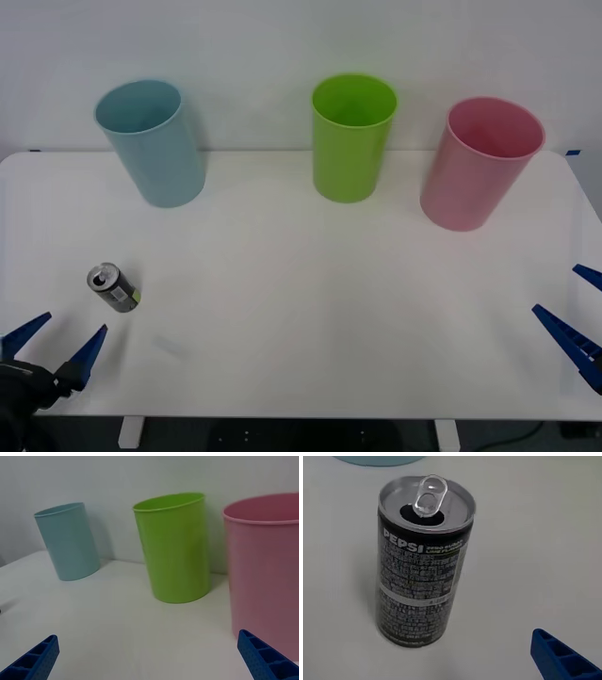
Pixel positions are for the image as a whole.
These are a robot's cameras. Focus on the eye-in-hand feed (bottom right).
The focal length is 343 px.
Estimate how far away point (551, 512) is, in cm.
35.3
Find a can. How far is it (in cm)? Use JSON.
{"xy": [423, 561], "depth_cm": 17.4}
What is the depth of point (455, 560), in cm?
18.2
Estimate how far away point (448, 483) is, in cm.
19.5
